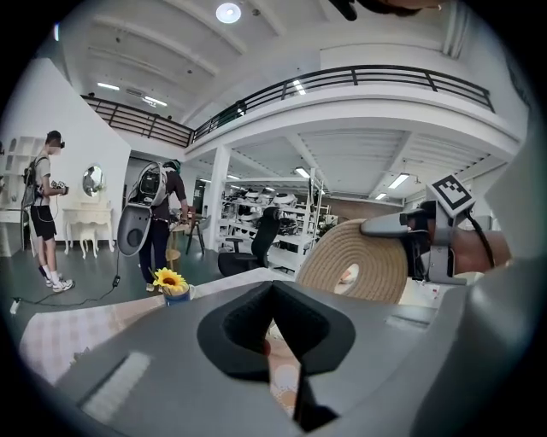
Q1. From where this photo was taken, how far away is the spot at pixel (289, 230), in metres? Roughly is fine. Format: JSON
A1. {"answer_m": 1.98}

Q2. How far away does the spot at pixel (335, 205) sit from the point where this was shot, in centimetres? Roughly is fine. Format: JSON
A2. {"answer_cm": 537}

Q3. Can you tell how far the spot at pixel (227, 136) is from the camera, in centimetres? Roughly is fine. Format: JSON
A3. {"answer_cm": 238}

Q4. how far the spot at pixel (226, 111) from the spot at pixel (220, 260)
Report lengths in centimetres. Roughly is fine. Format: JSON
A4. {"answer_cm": 373}

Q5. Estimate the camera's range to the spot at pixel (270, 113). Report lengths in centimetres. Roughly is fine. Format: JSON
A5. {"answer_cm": 173}

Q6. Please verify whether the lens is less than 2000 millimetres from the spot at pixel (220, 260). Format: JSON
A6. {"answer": true}

